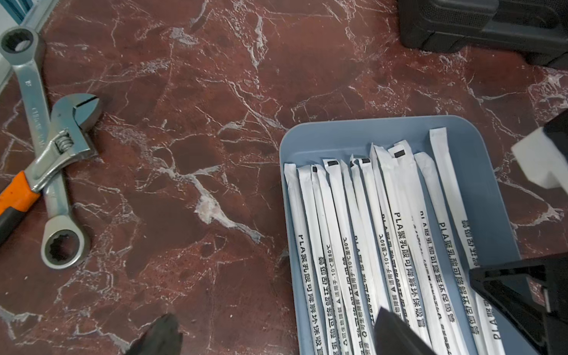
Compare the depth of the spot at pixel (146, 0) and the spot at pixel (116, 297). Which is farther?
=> spot at pixel (146, 0)
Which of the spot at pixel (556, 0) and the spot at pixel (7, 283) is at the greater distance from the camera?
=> spot at pixel (556, 0)
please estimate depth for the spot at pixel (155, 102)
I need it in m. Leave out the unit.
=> 0.256
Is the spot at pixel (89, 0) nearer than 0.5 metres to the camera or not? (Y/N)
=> Y
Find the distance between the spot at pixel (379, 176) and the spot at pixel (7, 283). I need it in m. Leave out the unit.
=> 0.327
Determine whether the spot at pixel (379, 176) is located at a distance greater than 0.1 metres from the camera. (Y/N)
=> Y
